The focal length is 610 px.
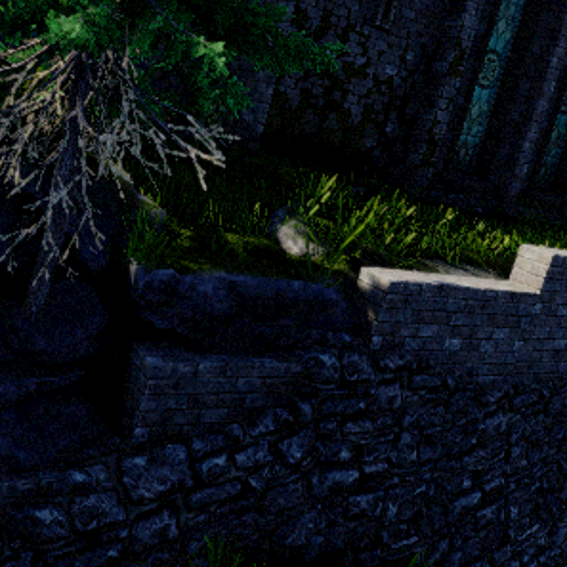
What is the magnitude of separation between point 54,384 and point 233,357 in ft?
6.59

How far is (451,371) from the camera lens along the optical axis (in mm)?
9201

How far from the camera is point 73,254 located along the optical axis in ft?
21.3

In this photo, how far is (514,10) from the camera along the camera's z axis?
14085 mm

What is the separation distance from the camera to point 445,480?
9583 millimetres

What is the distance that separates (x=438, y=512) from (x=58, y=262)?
255 inches

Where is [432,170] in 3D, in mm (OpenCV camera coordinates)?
(3077, -2476, 13714)

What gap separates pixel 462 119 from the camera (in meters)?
13.9

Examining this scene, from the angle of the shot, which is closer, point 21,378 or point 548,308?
point 21,378

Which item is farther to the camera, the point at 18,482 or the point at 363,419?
the point at 363,419

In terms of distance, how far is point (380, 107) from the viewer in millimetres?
12856

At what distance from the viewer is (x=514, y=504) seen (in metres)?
10.6

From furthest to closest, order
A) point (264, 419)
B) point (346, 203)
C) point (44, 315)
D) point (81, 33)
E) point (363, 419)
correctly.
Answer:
1. point (346, 203)
2. point (363, 419)
3. point (264, 419)
4. point (44, 315)
5. point (81, 33)

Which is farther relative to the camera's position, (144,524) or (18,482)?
(144,524)

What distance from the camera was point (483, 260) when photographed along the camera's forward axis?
10.9 metres

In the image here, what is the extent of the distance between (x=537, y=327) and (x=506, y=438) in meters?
1.74

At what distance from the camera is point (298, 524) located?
25.3 feet

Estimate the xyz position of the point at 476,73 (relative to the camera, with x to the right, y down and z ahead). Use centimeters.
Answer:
(402, -456, 1364)

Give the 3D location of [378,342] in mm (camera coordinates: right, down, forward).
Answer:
(1122, 704, 8158)

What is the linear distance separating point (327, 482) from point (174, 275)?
10.7 feet

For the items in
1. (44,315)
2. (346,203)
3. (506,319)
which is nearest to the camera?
(44,315)

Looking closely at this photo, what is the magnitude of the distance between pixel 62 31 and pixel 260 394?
4.79 m

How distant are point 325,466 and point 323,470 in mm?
62
